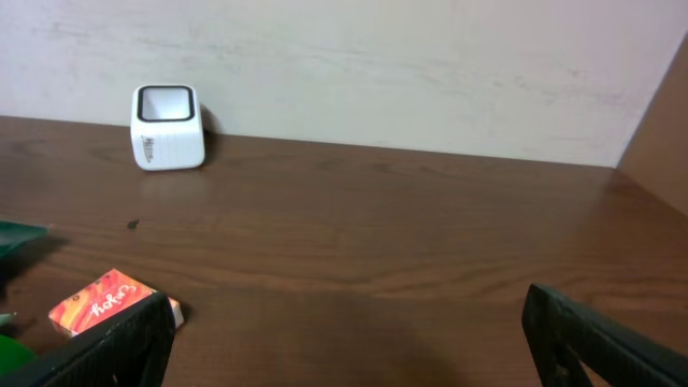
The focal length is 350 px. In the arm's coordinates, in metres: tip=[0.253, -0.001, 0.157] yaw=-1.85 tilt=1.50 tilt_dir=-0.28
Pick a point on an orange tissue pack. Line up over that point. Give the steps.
Orange tissue pack: at (115, 291)
Going straight down, the gripper lands: below the image
Error right in the image ≈ -0.162 m
Error up in the image ≈ 0.124 m
Image right, in the arm's axes = (cos(yaw), sin(yaw)) = (cos(-1.85), sin(-1.85)) = (-0.276, -0.961)
Image up, in the arm's axes = (-sin(yaw), cos(yaw)) = (0.961, -0.276)
Move = error right · image right + error up · image up = -0.162 · (-0.276, -0.961) + 0.124 · (0.961, -0.276) = (0.164, 0.121) m
Goal = tip + move = (0.253, -0.001) + (0.164, 0.121) = (0.417, 0.120) m
Length of the move = √(0.164² + 0.121²) = 0.204 m
Lined up before the move (within 0.02 m)? 0.204 ≥ 0.02, so no
